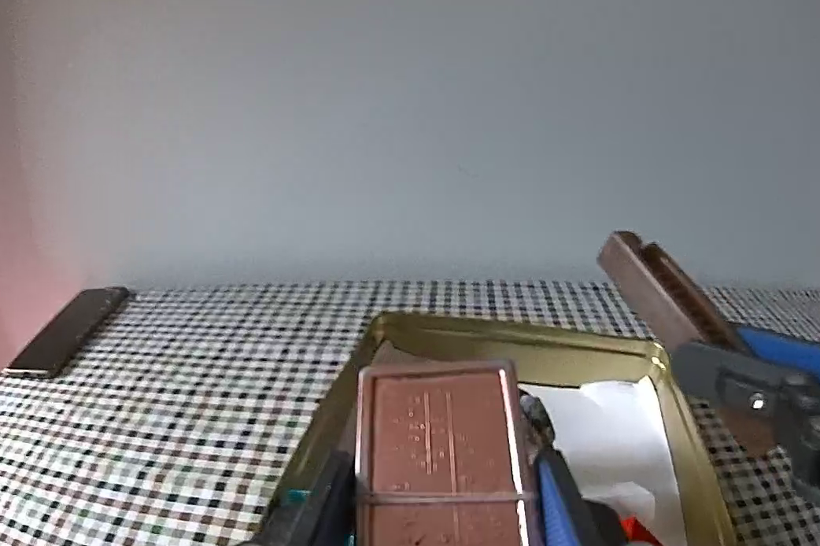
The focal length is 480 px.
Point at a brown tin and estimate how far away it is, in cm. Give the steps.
Position in the image: (446, 484)
Opposite edges: (356, 509), (536, 503)
Span in pixels = √((536 - 356)² + (509 - 503)²) = 180 px
Physical span ≈ 4.1 cm
Distance = focal length × physical span / span in pixels = 480 × 4.1 / 180 = 10.9 cm
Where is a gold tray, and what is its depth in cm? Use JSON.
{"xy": [546, 356], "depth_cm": 31.3}
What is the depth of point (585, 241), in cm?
48.7
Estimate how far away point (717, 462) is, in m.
0.271
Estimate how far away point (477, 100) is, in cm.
40.8
